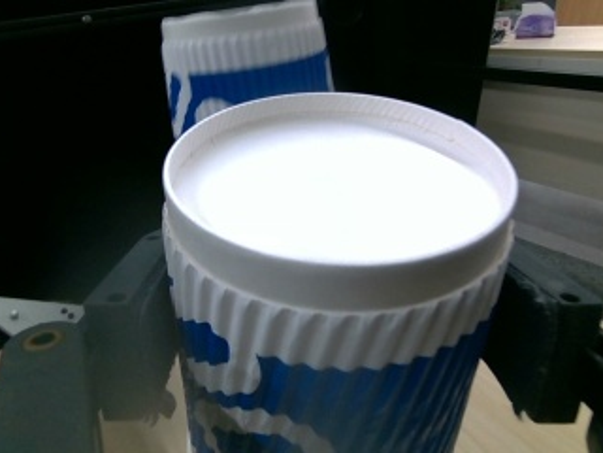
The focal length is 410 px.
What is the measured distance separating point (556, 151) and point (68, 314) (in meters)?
1.694

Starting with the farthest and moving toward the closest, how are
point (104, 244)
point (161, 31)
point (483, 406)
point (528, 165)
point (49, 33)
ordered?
point (528, 165), point (104, 244), point (161, 31), point (49, 33), point (483, 406)

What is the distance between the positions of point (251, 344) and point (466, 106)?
1475 millimetres

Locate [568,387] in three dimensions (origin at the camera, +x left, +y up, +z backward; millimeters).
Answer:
(-48, -29, -76)

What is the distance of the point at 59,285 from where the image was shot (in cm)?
130.2

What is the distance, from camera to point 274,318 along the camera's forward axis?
58mm

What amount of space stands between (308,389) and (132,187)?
1.337 m

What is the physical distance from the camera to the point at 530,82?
1177 mm

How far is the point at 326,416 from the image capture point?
64mm

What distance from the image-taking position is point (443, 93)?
54.33 inches

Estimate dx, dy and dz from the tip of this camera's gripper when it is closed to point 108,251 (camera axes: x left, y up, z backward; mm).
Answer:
(646, -78, -1216)

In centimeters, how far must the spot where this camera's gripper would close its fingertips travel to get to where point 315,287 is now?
5.7

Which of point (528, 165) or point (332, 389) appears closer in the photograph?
point (332, 389)

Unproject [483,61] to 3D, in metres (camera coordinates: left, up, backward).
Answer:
(-0.564, 0.514, -1.294)

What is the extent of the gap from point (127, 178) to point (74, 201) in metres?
0.168

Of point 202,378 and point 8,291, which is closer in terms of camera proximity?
point 202,378

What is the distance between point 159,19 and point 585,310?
4.270 ft

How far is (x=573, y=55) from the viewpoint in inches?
54.47

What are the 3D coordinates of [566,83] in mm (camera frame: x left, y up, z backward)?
(-699, 377, -1107)

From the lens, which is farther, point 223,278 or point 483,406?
point 483,406

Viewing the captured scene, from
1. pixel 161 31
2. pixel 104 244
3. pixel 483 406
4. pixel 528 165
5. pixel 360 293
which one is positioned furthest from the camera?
pixel 528 165

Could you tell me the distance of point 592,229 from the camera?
174.7cm

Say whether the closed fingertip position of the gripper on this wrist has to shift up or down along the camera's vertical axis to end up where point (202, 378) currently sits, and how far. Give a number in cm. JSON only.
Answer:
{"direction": "down", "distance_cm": 2.0}

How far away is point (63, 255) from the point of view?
126.3 cm

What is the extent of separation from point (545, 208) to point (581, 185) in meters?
0.458

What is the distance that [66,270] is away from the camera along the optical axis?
1.291m

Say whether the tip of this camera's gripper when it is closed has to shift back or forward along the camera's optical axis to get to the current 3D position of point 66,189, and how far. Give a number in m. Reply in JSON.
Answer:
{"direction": "forward", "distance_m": 1.074}
